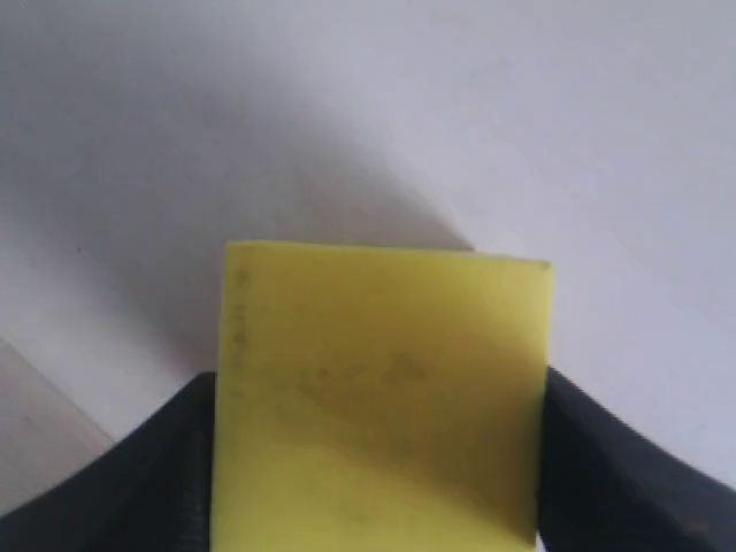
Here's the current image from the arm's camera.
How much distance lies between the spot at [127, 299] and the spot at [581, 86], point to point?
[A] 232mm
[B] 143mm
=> B
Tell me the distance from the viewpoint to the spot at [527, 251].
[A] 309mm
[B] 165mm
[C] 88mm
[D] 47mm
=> B
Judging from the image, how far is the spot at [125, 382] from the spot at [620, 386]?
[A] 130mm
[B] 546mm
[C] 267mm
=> A
